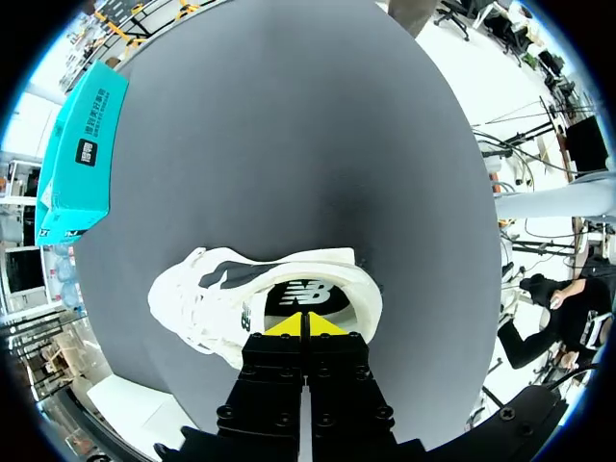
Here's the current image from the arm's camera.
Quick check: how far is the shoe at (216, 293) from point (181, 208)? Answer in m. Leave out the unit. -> 0.160
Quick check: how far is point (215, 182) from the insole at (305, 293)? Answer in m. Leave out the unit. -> 0.186
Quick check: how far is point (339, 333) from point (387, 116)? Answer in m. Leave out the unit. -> 0.277
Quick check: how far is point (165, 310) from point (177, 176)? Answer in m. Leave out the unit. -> 0.192
